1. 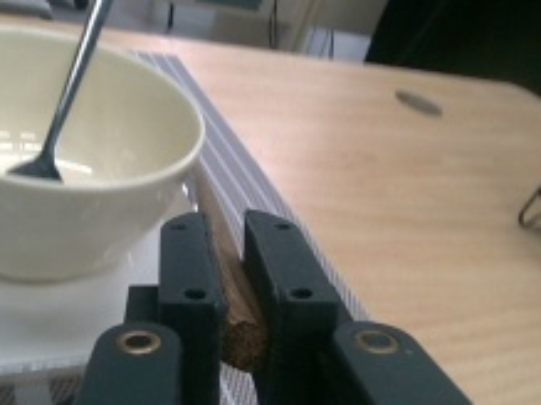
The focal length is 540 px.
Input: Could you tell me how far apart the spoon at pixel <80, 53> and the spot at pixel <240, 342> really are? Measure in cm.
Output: 18.5 cm
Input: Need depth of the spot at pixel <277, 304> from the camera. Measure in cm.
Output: 8.0 cm
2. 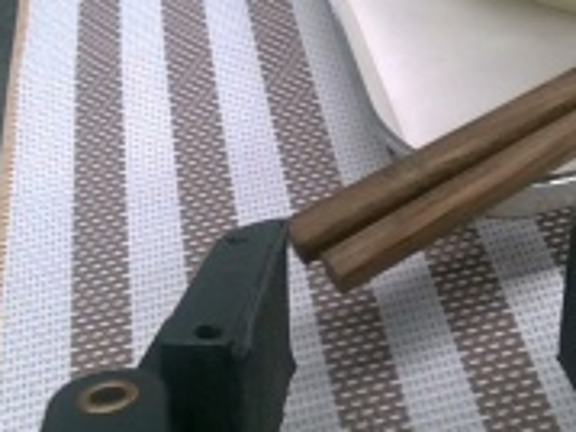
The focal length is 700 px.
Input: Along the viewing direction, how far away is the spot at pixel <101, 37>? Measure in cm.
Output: 18.9 cm
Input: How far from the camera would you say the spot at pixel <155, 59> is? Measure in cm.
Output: 17.9 cm
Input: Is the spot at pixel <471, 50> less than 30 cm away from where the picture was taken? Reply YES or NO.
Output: YES
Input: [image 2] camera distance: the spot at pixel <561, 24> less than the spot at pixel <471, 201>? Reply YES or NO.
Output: NO
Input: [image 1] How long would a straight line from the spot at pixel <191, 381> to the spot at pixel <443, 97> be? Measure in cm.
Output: 57.3 cm
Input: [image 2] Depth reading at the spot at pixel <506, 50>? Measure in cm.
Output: 15.7 cm
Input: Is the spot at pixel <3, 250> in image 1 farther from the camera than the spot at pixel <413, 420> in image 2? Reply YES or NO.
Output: YES
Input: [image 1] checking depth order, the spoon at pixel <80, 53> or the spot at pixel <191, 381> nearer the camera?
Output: The spot at pixel <191, 381>
